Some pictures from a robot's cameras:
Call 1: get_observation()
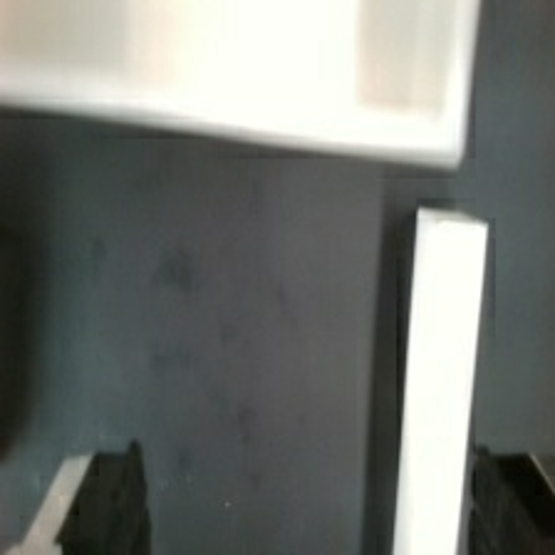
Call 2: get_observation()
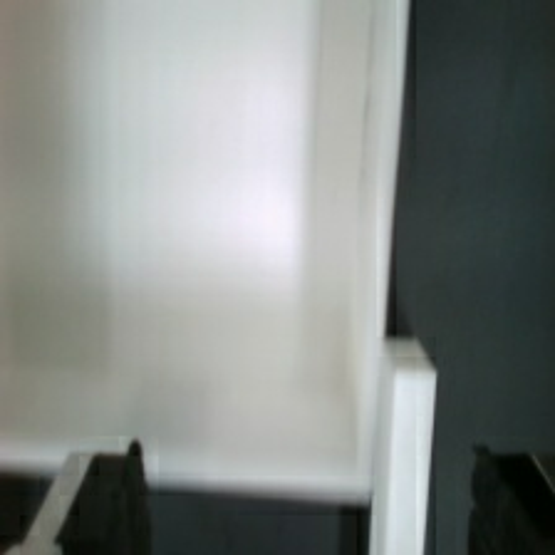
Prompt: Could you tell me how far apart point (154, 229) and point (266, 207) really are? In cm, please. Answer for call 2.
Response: 6.2

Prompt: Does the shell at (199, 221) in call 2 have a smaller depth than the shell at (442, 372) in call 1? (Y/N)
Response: N

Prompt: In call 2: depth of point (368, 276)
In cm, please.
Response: 21.9

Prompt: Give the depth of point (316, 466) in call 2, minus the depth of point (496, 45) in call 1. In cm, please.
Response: 4.2

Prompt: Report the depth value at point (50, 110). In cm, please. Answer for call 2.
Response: 20.8

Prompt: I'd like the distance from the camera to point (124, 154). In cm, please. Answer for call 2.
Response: 21.1

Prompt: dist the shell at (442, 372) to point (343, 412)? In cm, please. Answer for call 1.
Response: 5.5

